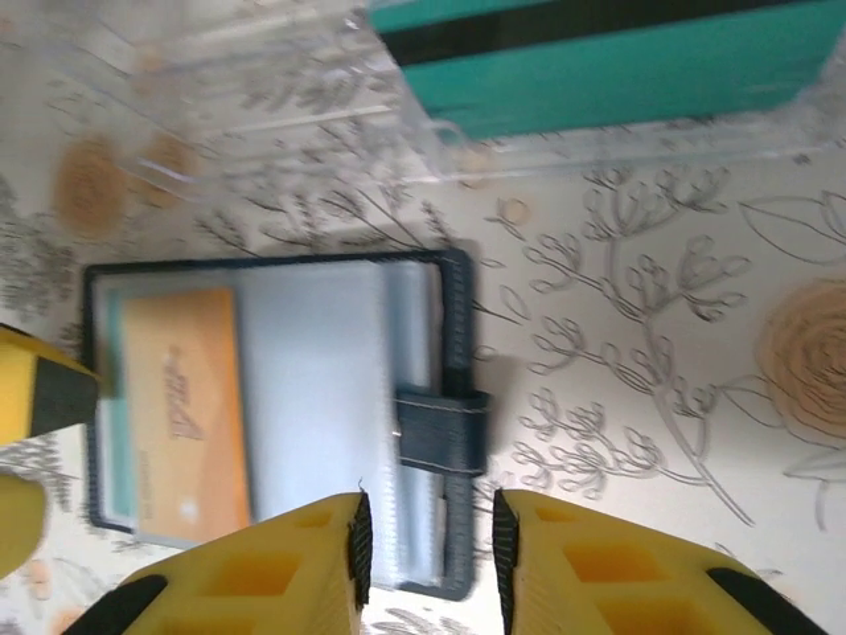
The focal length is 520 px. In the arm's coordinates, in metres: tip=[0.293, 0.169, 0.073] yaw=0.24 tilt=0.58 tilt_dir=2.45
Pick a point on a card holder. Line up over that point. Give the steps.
Card holder: pixel (442, 417)
Where the gripper would land: (506, 443)
Offset right in the picture ≈ -0.014 m
Offset up in the picture ≈ 0.010 m
Picture right, in the arm's axes = (cos(yaw), sin(yaw)) = (cos(0.24), sin(0.24)) = (0.971, 0.238)
Picture up, in the arm's axes = (-sin(yaw), cos(yaw)) = (-0.238, 0.971)
Move = offset right × picture right + offset up × picture up = -0.014 × (0.971, 0.238) + 0.010 × (-0.238, 0.971) = (-0.016, 0.006) m
Target = tip + move = (0.293, 0.169) + (-0.016, 0.006) = (0.277, 0.175) m
Distance to move = √((-0.016)² + 0.006²) = 0.017 m
Lined up before moving (within 0.02 m)? 0.017 < 0.02, so yes
